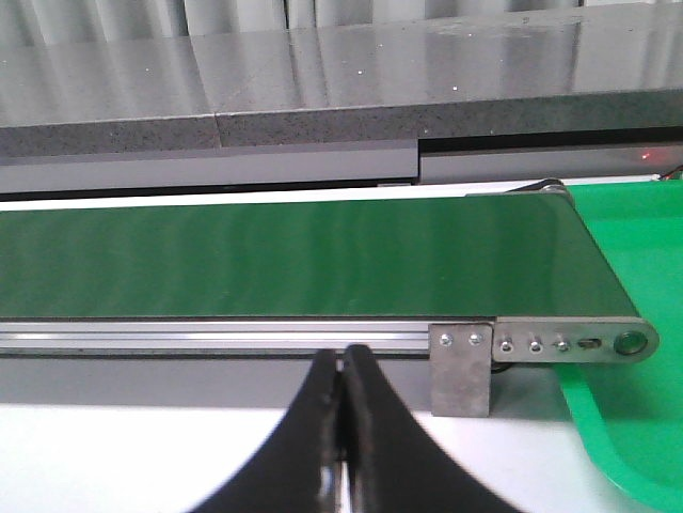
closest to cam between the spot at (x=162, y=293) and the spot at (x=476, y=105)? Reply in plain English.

Of the spot at (x=162, y=293) and the spot at (x=476, y=105), the camera is closer to the spot at (x=162, y=293).

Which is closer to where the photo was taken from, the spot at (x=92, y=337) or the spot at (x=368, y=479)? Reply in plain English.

In the depth comparison of the spot at (x=92, y=337) and the spot at (x=368, y=479), the closer one is the spot at (x=368, y=479).

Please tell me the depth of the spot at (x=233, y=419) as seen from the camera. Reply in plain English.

Along the camera's viewing axis, the spot at (x=233, y=419) is 329mm out.

